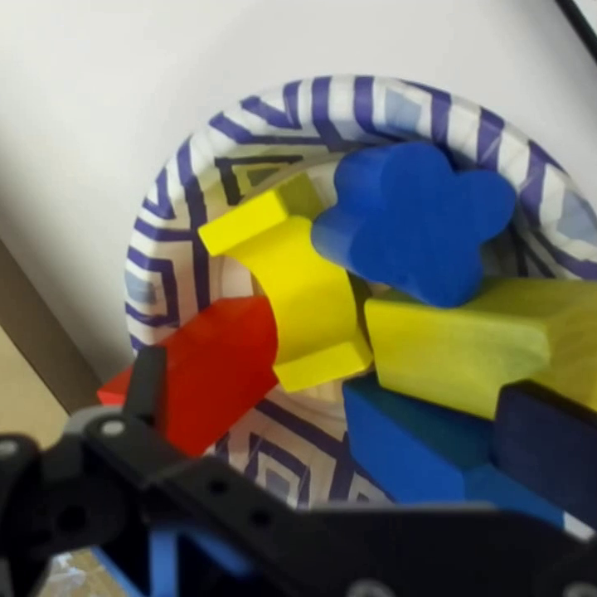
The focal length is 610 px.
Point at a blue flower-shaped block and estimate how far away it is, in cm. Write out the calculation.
Position in the image: (421, 215)
Edge pixels: (334, 184), (481, 248)
Size in pixels = √((481 − 334)² + (248 − 184)²) = 160 px
Actual size ≈ 4.1 cm
Depth = focal length × actual size / size in pixels = 610 × 4.1 / 160 = 15.6 cm
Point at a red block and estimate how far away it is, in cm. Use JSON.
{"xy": [222, 364], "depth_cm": 20.0}
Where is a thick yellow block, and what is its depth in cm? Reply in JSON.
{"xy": [449, 352], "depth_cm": 15.7}
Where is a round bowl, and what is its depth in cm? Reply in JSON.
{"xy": [169, 215], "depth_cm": 18.8}
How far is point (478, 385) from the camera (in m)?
0.15
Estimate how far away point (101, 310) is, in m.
0.28
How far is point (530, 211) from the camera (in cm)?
15.5
